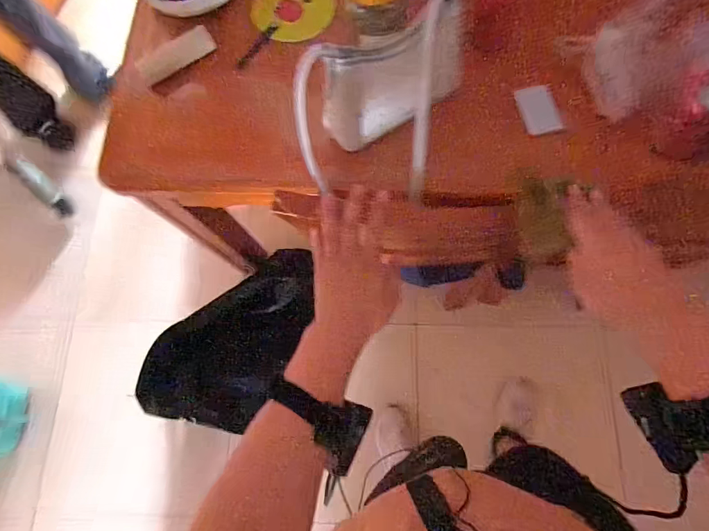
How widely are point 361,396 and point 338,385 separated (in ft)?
2.986

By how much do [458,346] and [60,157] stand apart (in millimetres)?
1670

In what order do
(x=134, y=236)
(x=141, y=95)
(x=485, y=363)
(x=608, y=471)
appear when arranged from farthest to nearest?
(x=134, y=236)
(x=485, y=363)
(x=608, y=471)
(x=141, y=95)

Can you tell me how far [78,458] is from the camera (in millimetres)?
1364

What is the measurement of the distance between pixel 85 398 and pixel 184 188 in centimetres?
96.5

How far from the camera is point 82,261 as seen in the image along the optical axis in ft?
4.685

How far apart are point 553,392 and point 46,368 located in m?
1.570

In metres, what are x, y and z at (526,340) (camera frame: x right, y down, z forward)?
(0.510, 0.221, 1.232)

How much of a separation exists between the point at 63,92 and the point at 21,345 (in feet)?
3.257

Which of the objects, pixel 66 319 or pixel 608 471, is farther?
pixel 66 319

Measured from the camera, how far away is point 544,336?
121.2cm

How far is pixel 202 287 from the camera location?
158.4 centimetres

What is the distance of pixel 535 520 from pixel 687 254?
26.91 inches

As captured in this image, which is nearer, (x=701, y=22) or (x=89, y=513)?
(x=701, y=22)

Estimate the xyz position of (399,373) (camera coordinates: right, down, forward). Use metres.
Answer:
(0.141, 0.340, 1.312)

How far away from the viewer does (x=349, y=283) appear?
45.2cm

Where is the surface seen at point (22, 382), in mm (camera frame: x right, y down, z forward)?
(-1040, 368, 1304)

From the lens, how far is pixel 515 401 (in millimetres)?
1238

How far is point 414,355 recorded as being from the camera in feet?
4.325

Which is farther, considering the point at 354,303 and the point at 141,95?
the point at 141,95

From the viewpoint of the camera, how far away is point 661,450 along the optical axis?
35.9 centimetres

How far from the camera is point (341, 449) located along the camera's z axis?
40.7 centimetres

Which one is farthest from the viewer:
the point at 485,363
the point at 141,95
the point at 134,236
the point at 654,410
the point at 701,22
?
the point at 134,236
